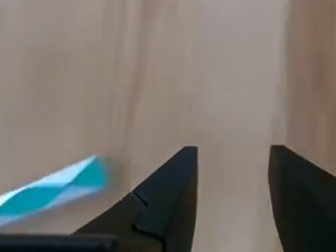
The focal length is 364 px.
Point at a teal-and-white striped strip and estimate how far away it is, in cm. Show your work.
Position in the image: (24, 200)
Opposite edges: (10, 190), (22, 218)
Apparent size = sqrt((22 - 10)**2 + (218 - 190)**2) = 30 px
Physical size ~ 1.3 cm
Distance = focal length * physical size / apparent size = 364 * 1.3 / 30 = 15.8 cm
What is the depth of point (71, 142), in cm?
16.6
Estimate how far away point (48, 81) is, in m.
0.165
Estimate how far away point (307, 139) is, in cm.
17.6
